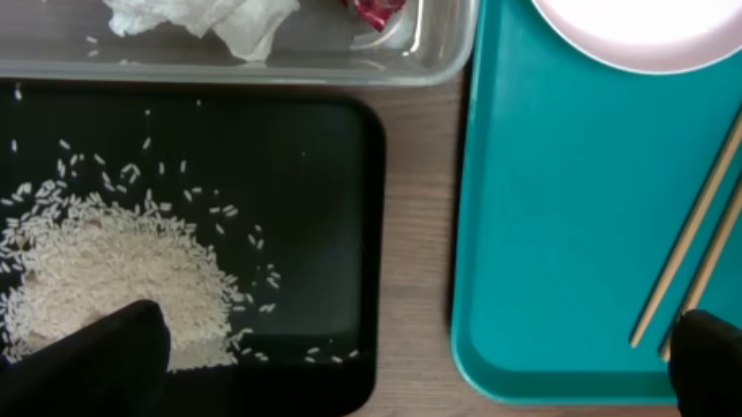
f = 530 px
Quick one: lateral offset from the jaws to the black tray at (288, 151), in millimetres? Tell me briefly. -> 79 mm to the left or so.
Along the gripper's pointing direction, how far is the fingertip plane from the black tray at (288, 151), in millimetres? Tell me briefly. -> Still 207 mm.
